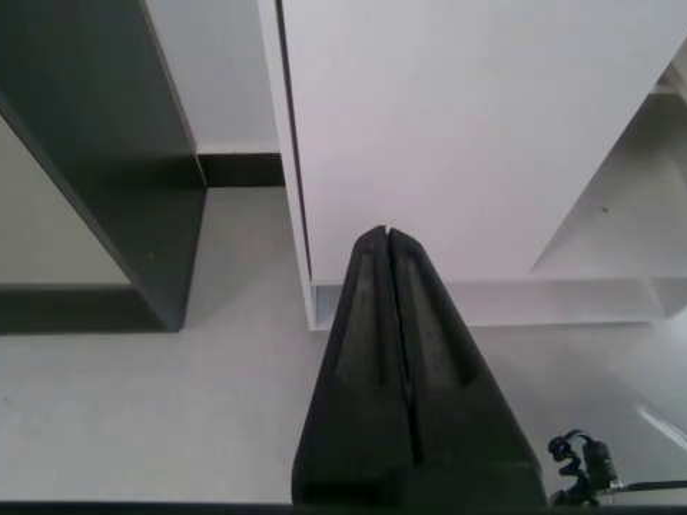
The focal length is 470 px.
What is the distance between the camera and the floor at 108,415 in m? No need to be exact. 0.52
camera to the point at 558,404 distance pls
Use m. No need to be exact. 0.53
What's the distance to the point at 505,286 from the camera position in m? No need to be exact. 0.57
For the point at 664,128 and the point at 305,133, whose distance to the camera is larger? point at 664,128
